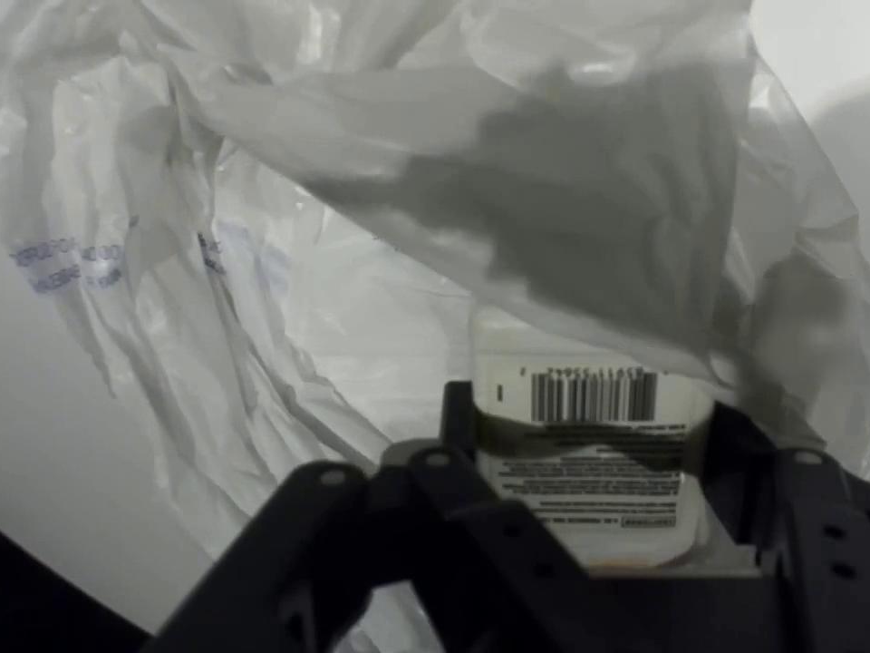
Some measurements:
Quick check: width of the barcode label at (577,395) in centimeters? A rough figure will do.
Approximately 1 cm
camera to the white bottle at (593,433) distance pls
I need it in centimeters. A rough figure will do.
Approximately 15 cm
how long is the barcode label at (577,395) actually, not in the image
I need it in centimeters. A rough figure will do.
Approximately 3 cm
